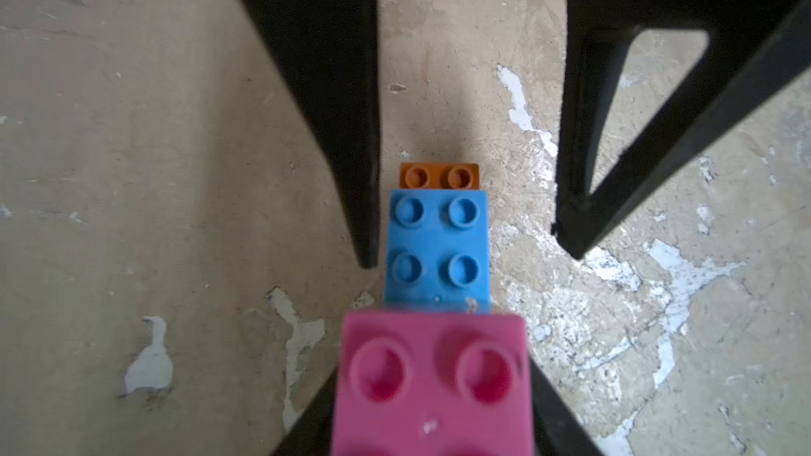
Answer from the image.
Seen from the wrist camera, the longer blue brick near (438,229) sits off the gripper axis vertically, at 33 mm up.
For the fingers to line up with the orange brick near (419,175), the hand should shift 7 mm to the left.
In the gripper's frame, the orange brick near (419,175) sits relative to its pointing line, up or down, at 40 mm up.
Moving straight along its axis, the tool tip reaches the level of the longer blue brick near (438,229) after 20 mm.
